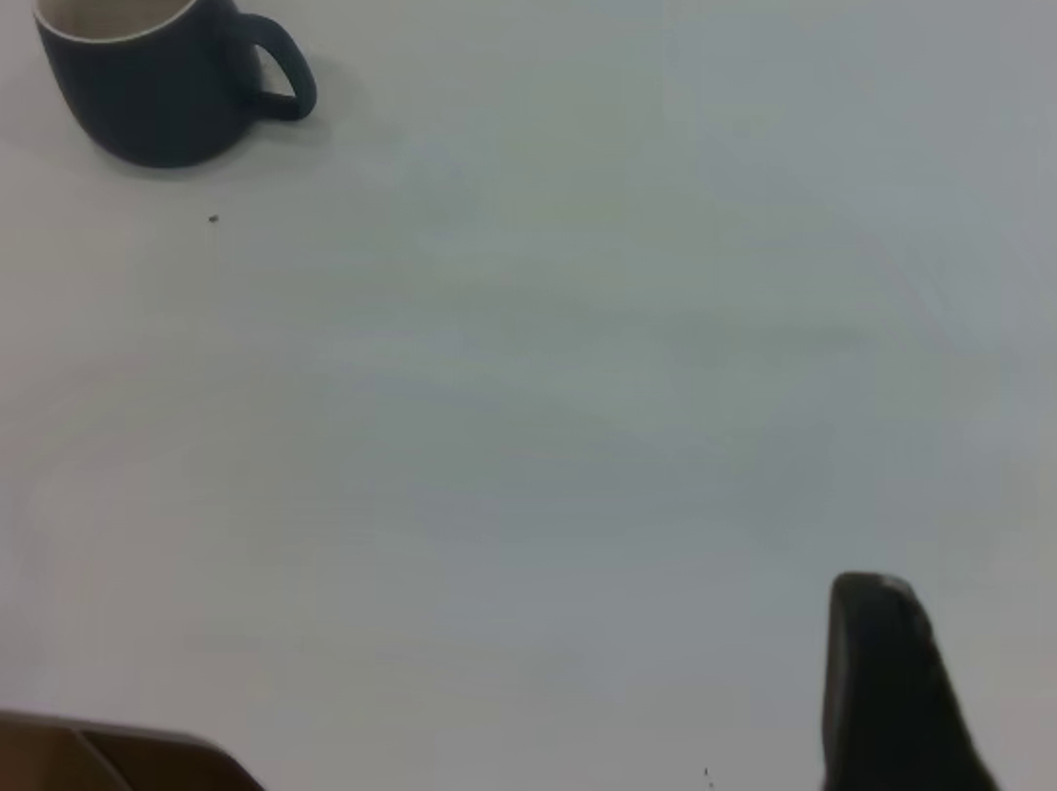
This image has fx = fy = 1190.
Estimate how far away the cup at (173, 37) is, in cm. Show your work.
Real size ≈ 8.8 cm
Endpoints: (61, 86), (237, 10)
Size in the image = √((237 − 61)² + (86 − 10)²) = 192 px
Distance from the camera = focal length × real size ÷ size in the image = 1190 × 8.8 ÷ 192 = 54.5 cm
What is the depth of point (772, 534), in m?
0.496
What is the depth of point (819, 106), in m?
0.626
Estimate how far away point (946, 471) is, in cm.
51.1
